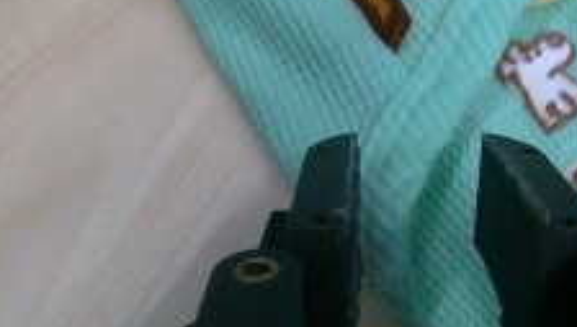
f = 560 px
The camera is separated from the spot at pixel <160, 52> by 143 millimetres.
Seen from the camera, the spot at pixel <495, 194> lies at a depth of 89 millimetres.
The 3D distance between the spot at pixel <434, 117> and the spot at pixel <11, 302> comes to 98 millimetres.
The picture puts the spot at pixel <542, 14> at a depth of 124 millimetres.
